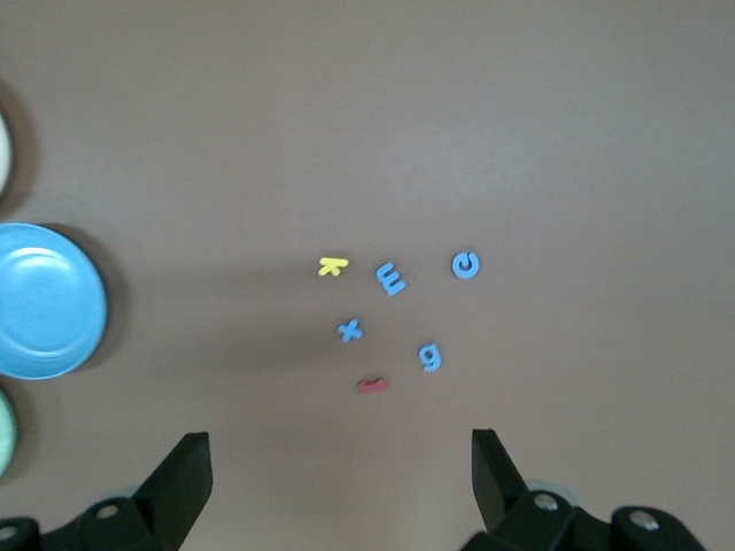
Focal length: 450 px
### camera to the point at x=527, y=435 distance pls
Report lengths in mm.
Looks like 576mm.

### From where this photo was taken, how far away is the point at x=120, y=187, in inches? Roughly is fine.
The depth is 21in.

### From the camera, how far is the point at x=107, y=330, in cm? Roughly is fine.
That's 57cm.

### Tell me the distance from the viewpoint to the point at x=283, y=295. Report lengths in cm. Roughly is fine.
56cm from the camera.

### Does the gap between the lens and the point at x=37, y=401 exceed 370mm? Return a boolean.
True

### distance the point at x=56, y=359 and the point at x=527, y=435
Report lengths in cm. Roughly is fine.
About 62cm.

